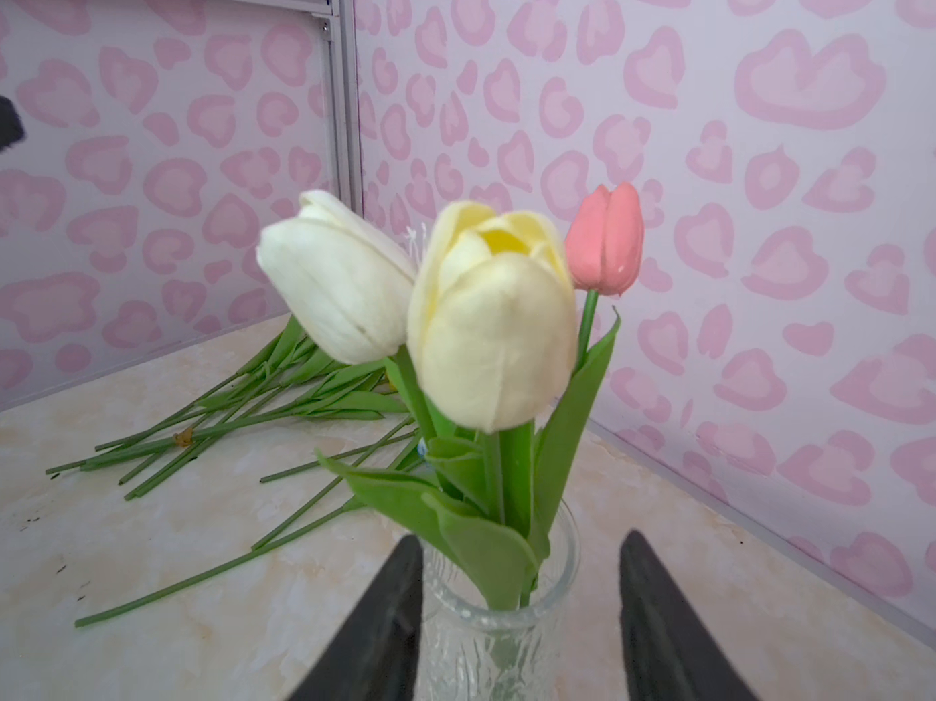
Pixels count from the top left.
Which of the vase or the short cream tulip near (493, 301) could the wrist camera touch with a shorter straight move? Answer: the short cream tulip
Which would a lidar pulse from the camera bounce back from later: the short cream tulip near (493, 301) or the vase? Answer: the vase
